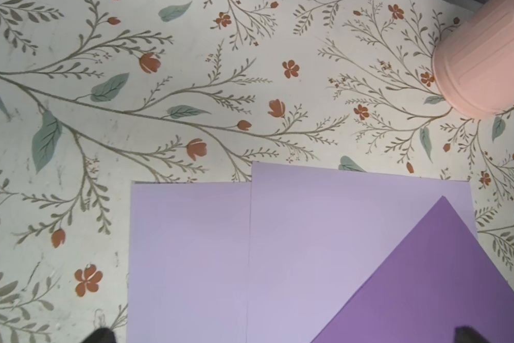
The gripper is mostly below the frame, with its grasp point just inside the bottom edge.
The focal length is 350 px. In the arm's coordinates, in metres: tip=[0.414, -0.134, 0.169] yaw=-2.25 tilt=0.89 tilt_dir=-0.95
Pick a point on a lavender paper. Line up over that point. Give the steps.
Lavender paper: at (188, 294)
Going straight down, the gripper lands at: (208, 312)
Gap right in the image ~ -0.014 m
Gap up in the image ~ 0.011 m
Image right, in the arm's axes = (cos(yaw), sin(yaw)) = (cos(-2.25), sin(-2.25)) = (-0.628, -0.778)
Image up, in the arm's axes = (-sin(yaw), cos(yaw)) = (0.778, -0.628)
Move = gap right * image right + gap up * image up = -0.014 * (-0.628, -0.778) + 0.011 * (0.778, -0.628) = (0.017, 0.004) m
New position = tip + move = (0.414, -0.134) + (0.017, 0.004) = (0.431, -0.130) m
Length of the move = sqrt(0.017**2 + 0.004**2) = 0.017 m
Lined up before moving (within 0.02 m)? 0.017 < 0.02, so yes
